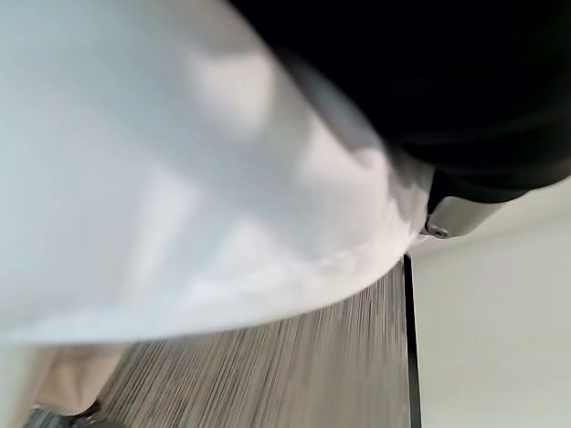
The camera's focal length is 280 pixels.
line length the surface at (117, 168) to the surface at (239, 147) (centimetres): 2.9
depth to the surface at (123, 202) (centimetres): 7.0
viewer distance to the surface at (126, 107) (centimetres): 6.6
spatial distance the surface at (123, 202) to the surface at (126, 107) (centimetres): 2.2
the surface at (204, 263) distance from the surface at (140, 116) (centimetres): 3.8
